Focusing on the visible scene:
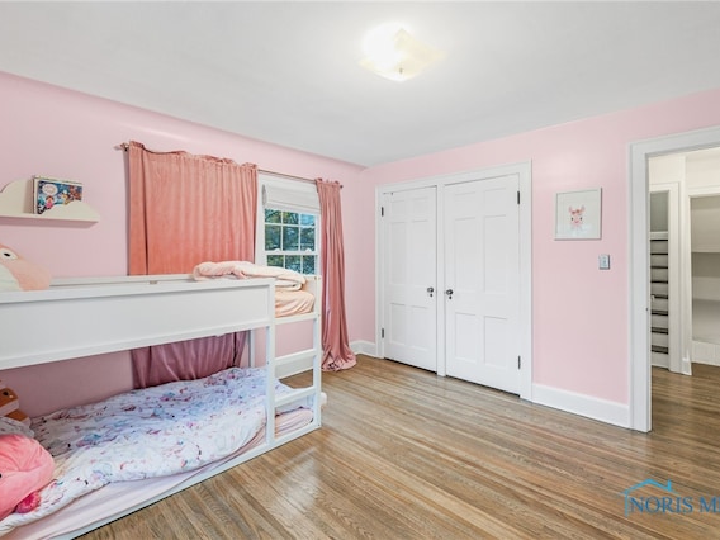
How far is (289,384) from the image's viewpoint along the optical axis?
346 centimetres

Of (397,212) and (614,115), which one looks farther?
(397,212)

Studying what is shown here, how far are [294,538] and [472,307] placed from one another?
8.26ft

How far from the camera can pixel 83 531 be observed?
156 cm

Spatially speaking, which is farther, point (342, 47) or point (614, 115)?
point (614, 115)

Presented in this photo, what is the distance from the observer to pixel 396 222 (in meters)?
4.13

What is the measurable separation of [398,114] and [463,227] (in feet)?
4.40

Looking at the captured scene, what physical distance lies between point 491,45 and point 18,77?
280 centimetres

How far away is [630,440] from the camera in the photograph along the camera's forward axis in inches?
95.1

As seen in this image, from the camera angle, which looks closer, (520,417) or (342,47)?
(342,47)

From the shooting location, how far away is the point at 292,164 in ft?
12.0

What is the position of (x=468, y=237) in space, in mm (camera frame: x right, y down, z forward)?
(1061, -320, 3499)

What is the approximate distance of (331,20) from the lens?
161 centimetres

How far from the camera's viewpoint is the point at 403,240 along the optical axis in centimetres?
406

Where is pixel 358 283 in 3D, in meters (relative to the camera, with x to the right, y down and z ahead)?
(-0.03, 0.16, 4.47)

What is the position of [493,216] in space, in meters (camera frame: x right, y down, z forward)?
(1.24, -0.50, 3.32)

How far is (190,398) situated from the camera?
2.56m

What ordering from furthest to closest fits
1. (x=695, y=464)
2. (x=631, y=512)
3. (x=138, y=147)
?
(x=138, y=147) → (x=695, y=464) → (x=631, y=512)

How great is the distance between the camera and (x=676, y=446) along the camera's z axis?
7.63 feet

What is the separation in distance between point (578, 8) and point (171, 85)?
2.25 meters

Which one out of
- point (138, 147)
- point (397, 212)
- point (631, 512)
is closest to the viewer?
point (631, 512)

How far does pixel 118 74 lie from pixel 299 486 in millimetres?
2608

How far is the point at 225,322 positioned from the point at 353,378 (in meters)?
1.84
